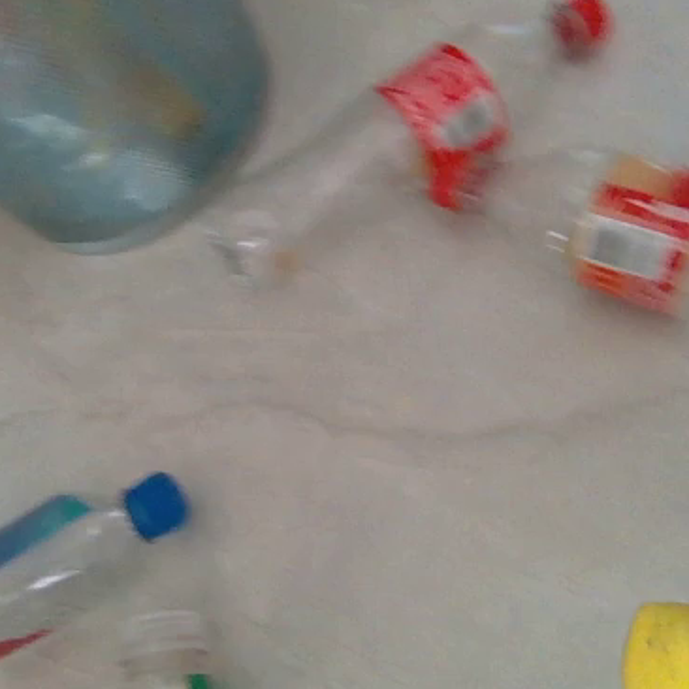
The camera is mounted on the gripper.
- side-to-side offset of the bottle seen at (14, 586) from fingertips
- Laterally, the bottle seen at (14, 586) lies away from the gripper tips by 12.6 cm left.
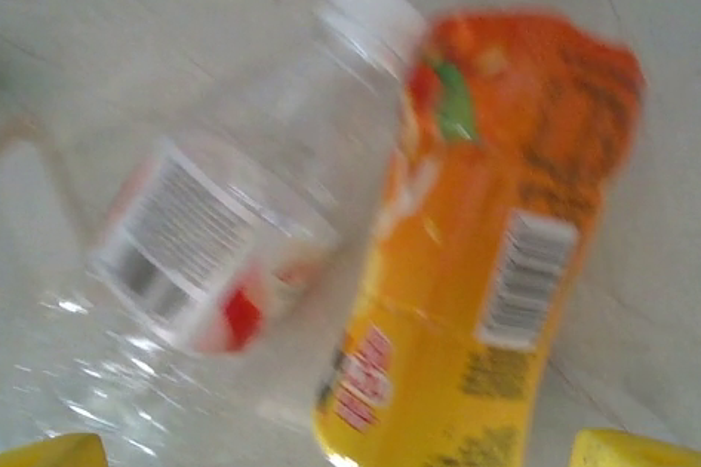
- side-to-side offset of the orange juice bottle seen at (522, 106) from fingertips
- Laterally, the orange juice bottle seen at (522, 106) lies away from the gripper tips by 4.3 cm right.
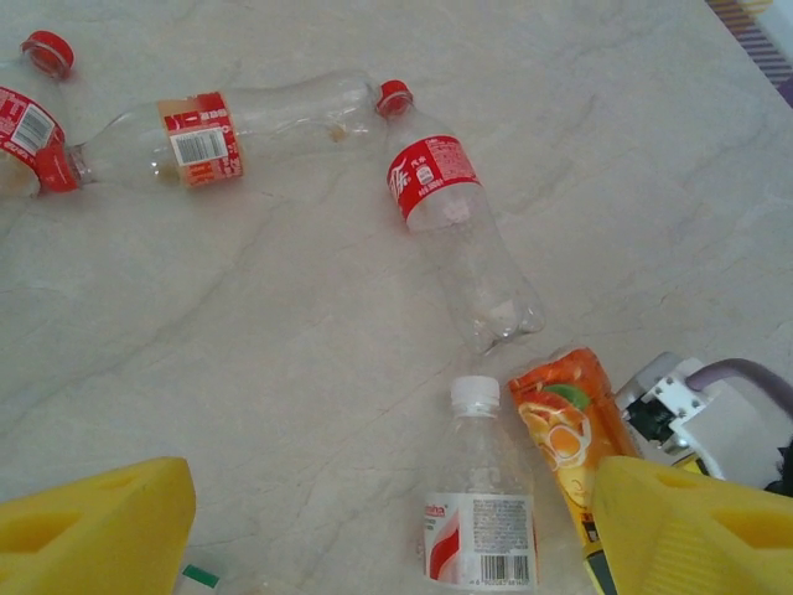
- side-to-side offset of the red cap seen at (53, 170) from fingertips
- Laterally, the red cap seen at (53, 170) lies away from the gripper tips by 22.3 cm left.
